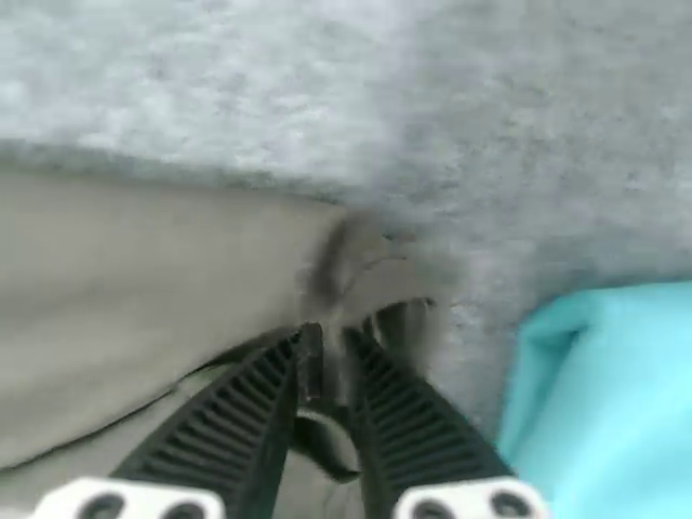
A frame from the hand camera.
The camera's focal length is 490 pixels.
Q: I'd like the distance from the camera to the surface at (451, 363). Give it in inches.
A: about 6.5 inches
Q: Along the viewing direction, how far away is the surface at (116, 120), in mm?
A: about 135 millimetres
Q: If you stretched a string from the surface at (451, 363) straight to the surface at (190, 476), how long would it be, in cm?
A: about 10.5 centimetres
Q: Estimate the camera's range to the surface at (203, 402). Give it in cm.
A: about 9.8 centimetres
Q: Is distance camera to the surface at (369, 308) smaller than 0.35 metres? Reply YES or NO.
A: YES
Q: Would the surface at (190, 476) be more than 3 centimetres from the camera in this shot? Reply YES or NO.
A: YES
